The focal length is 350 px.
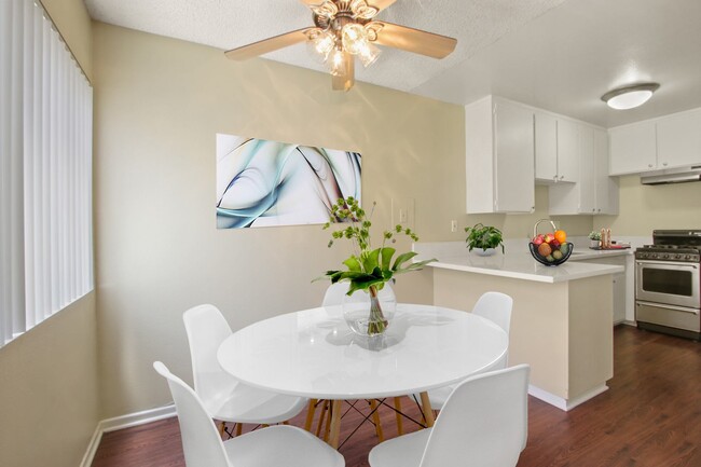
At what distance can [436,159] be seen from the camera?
3.24 meters

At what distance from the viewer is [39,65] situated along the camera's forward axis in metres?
1.29

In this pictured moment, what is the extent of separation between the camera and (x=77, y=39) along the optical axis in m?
1.71

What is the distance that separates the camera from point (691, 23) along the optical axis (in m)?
2.01

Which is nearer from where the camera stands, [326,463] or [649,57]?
[326,463]

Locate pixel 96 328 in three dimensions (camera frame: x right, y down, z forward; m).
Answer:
(-1.43, 0.53, 1.96)

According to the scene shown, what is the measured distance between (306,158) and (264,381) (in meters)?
1.87

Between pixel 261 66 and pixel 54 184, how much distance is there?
4.96 feet

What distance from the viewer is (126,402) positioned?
2.05m

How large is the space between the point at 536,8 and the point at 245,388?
2.42 metres

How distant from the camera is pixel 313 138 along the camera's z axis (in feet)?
8.57

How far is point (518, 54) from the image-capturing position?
7.89ft

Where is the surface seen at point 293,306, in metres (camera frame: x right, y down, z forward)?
(-0.41, 0.54, 2.54)

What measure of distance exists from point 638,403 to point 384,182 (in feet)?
7.49

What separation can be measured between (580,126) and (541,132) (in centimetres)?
75

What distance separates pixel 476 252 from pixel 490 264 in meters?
0.41

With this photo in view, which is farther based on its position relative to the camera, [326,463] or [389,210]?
[389,210]

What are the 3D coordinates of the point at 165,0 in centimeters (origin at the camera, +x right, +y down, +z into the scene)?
(-95, -120, 179)

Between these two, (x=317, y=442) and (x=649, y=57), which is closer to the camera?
(x=317, y=442)

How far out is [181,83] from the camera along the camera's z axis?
217 centimetres

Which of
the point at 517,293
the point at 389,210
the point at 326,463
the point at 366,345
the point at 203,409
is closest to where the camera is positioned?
the point at 203,409

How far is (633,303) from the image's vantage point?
3895 mm

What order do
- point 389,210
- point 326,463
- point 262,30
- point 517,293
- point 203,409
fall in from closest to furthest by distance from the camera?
point 203,409 < point 326,463 < point 262,30 < point 517,293 < point 389,210
